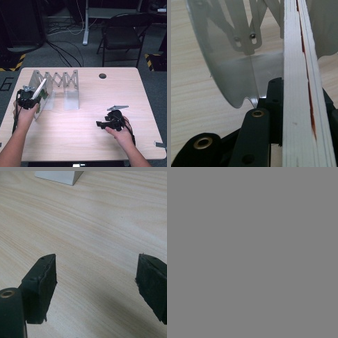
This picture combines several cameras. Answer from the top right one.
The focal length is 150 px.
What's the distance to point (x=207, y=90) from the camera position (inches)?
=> 8.9 in
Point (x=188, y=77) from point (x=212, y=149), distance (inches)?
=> 7.8 in
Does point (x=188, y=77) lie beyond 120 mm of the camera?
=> yes
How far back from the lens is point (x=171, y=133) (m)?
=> 0.202 m
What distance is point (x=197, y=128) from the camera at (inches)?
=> 7.8 in
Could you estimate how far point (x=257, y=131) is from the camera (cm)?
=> 6.5 cm
